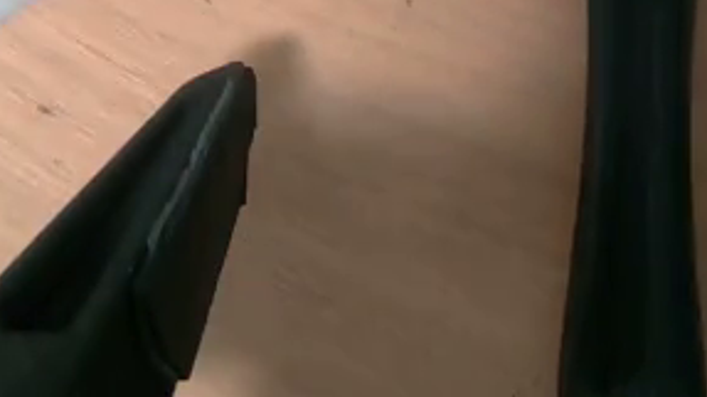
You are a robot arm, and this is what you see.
Q1. Out of pixel (3,161) and the black utensil handle at pixel (634,40), which is closer in? Reply in plain English.
A1. Pixel (3,161) and the black utensil handle at pixel (634,40) differ in depth, and the closer of them is the black utensil handle at pixel (634,40).

Q2. distance from camera to pixel (89,304)? Reply in plain English.
A2. The image puts pixel (89,304) at a depth of 0.085 m.

Q3. Work out how far pixel (114,188) is from the camera's viewpoint. Reply in plain English.
A3. From where the picture was taken, pixel (114,188) is about 0.098 m away.

Q4. How far into the scene is pixel (444,329), counting from the camera? Reply in plain English.
A4. The estimated depth of pixel (444,329) from the camera is 0.145 m.

Q5. What's the distance to pixel (321,181) from the camera position? Reply in plain English.
A5. Seen from the camera, pixel (321,181) lies at a depth of 0.151 m.

Q6. What's the range from the camera to pixel (390,366)? Reply in plain English.
A6. From the viewpoint of this photo, pixel (390,366) is 0.146 m away.

Q7. Depth of pixel (518,198) from the viewer? Reply in plain English.
A7. In camera coordinates, pixel (518,198) has a depth of 0.143 m.

